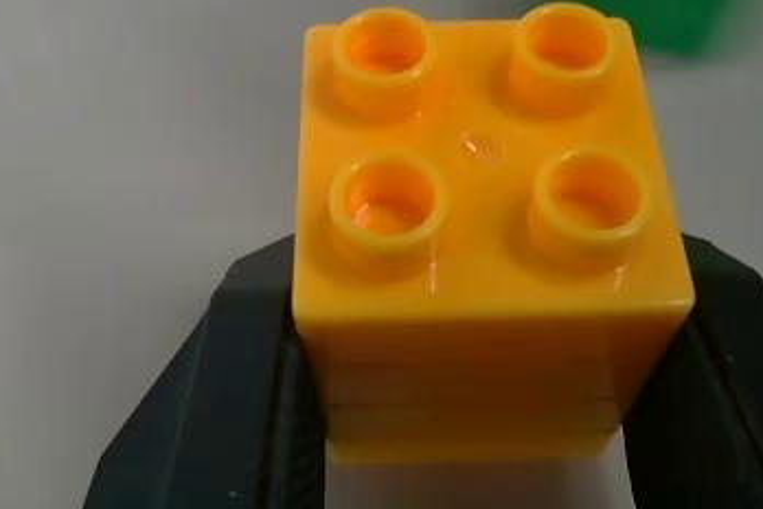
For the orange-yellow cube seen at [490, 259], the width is 0.033 m.
